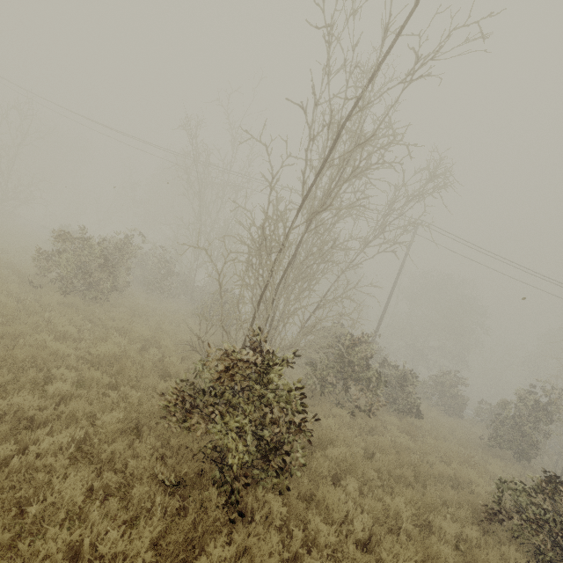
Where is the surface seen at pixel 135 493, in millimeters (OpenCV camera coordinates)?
(-1963, 2836, 3773)

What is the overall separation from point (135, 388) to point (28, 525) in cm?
354

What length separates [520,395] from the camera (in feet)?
44.0

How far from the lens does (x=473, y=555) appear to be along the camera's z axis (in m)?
5.08

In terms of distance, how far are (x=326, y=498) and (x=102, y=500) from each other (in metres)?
3.34

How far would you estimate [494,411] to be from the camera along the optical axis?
20438 millimetres

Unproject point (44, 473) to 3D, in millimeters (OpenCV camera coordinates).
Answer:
(-2800, 2270, 3324)

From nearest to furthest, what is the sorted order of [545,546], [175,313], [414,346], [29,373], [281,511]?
1. [281,511]
2. [29,373]
3. [545,546]
4. [175,313]
5. [414,346]

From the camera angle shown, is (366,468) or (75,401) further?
(366,468)

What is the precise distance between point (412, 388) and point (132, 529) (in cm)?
1339

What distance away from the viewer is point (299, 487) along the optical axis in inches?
203

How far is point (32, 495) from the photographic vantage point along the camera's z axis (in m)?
3.32

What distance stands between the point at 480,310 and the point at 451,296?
5.06 metres

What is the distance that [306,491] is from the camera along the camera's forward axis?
5.03m

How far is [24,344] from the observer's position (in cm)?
621

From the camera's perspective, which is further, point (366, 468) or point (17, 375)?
point (366, 468)

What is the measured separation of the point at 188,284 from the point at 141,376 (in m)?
15.9

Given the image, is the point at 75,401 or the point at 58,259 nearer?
the point at 75,401

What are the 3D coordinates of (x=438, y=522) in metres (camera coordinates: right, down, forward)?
(3.18, 4.89, 5.70)

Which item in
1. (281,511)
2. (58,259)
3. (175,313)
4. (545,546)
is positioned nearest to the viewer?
(281,511)

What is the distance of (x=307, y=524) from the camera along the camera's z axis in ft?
14.0

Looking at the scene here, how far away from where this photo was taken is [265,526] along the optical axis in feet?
13.7
